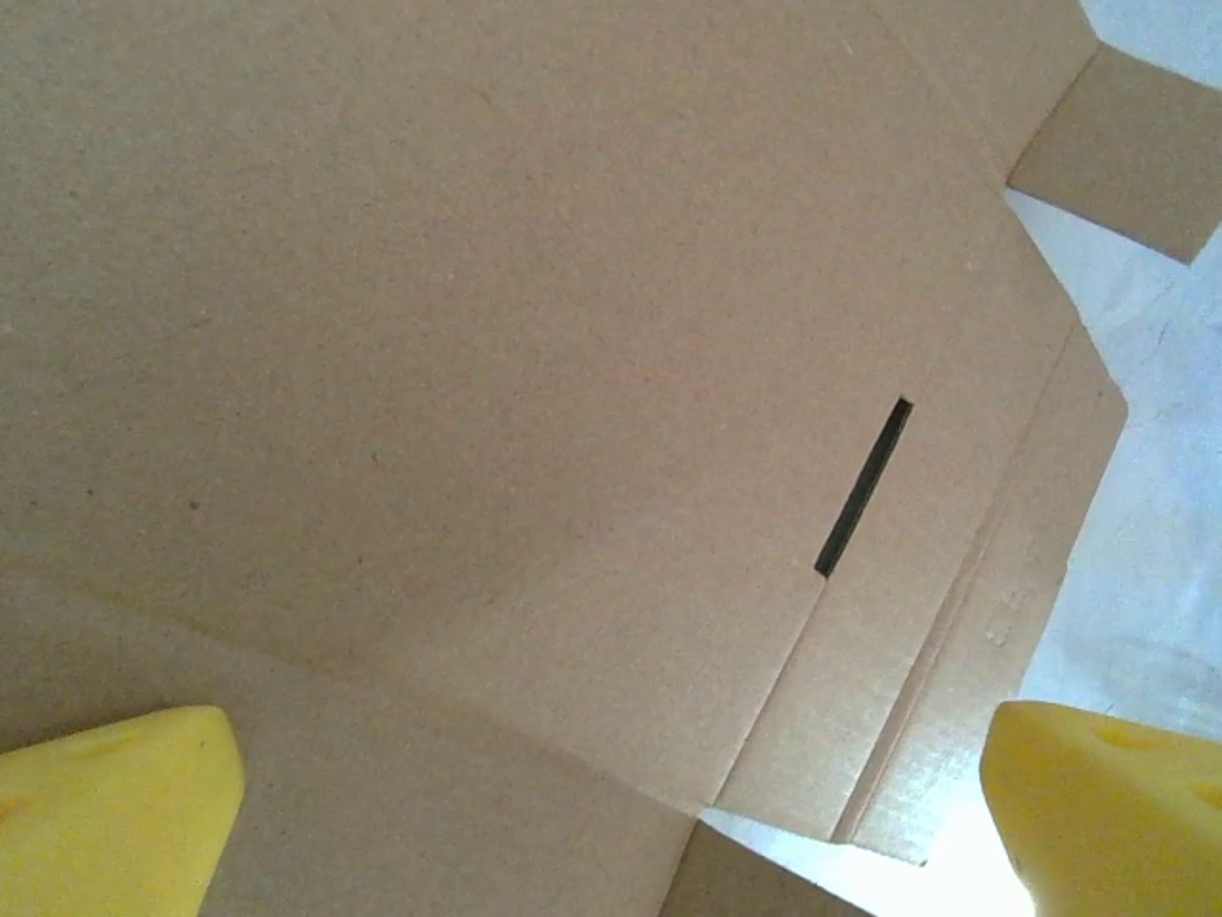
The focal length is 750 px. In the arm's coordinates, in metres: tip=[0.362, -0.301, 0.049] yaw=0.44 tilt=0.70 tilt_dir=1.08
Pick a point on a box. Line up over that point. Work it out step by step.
Box: pixel (472, 352)
Spot straight below the gripper: (501, 679)
Error right in the picture ≈ -0.005 m
Error up in the picture ≈ 0.050 m
Picture right, in the arm's axes = (cos(yaw), sin(yaw)) = (cos(0.44), sin(0.44)) = (0.905, 0.426)
Picture up, in the arm's axes = (-sin(yaw), cos(yaw)) = (-0.426, 0.905)
Move = error right · picture right + error up · picture up = -0.005 · (0.905, 0.426) + 0.050 · (-0.426, 0.905) = (-0.026, 0.043) m
New position = tip + move = (0.362, -0.301) + (-0.026, 0.043) = (0.336, -0.258) m
Distance to move = √((-0.026)² + 0.043²) = 0.050 m
Already lined up (within 0.02 m)? 0.050 ≥ 0.02, so no
